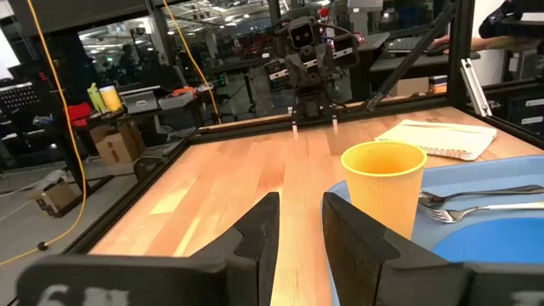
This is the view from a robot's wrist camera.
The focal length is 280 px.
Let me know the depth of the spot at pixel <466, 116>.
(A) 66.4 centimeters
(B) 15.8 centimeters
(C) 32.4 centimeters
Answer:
A
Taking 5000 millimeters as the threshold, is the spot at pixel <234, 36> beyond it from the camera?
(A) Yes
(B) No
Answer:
B
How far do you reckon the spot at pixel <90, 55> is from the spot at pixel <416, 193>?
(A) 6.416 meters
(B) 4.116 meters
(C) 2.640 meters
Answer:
B
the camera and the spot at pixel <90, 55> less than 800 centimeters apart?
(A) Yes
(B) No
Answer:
A
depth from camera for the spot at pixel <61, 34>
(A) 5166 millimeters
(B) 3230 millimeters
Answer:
B
